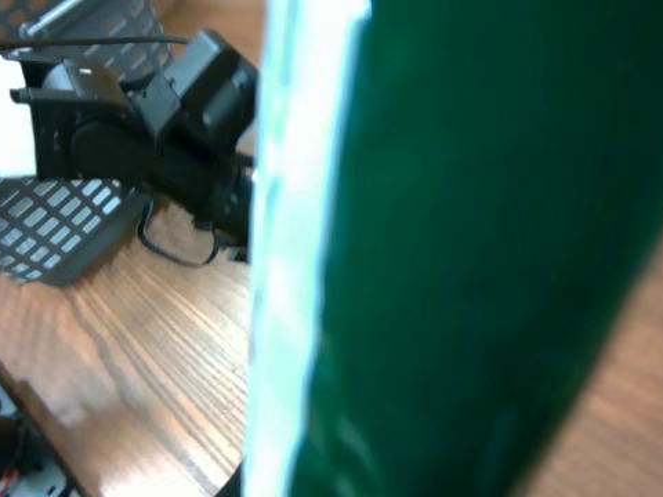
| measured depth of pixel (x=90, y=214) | 57.8 cm. |
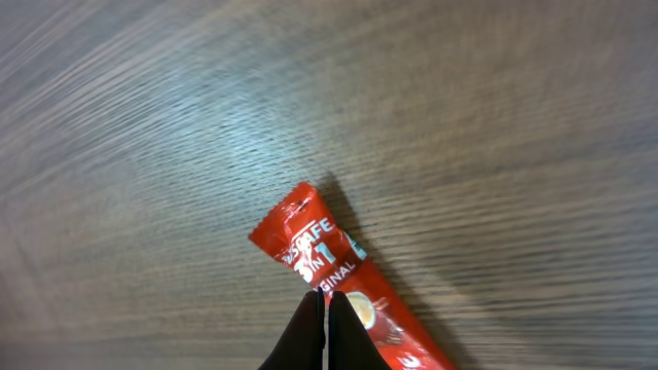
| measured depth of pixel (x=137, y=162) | 16.6 cm. |
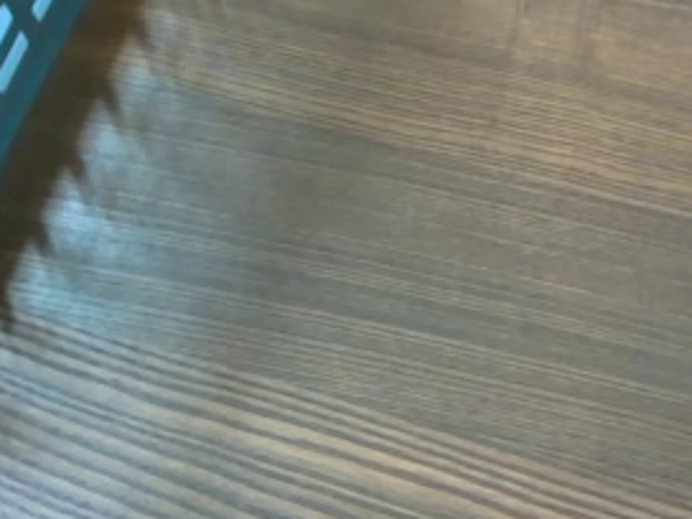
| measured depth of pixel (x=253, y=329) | 36.4 cm. |
